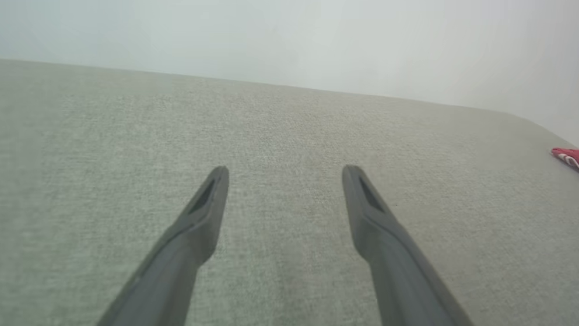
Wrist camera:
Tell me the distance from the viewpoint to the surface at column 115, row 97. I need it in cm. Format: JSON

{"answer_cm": 22.0}

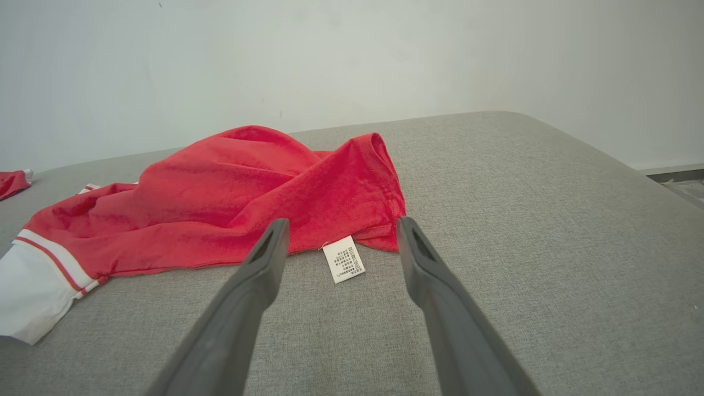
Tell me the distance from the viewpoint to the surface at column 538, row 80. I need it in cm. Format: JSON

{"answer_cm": 61.2}

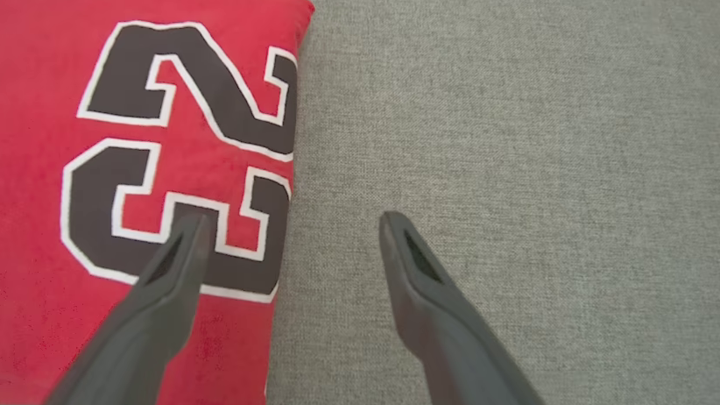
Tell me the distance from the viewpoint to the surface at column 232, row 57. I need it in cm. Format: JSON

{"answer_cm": 14.4}

